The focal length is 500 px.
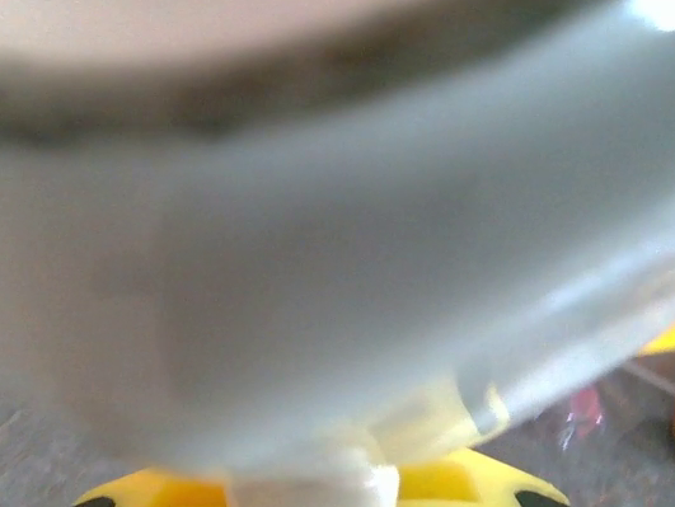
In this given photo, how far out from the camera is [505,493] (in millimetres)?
64

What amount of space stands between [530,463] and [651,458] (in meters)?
0.131

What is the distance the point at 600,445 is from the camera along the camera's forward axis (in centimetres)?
49.9

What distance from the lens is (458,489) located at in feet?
0.216

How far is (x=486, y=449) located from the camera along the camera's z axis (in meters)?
0.470

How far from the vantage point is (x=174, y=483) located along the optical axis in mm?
66

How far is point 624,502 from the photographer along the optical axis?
17.93 inches

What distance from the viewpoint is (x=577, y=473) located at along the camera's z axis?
18.46 inches

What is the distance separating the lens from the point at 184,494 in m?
0.064

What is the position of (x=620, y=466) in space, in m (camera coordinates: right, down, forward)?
(0.267, 0.201, 0.484)

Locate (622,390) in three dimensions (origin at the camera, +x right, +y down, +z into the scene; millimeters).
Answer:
(311, 150, 562)

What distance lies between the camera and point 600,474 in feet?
1.551

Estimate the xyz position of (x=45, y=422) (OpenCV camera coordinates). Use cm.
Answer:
(-24.3, 14.1, 40.1)
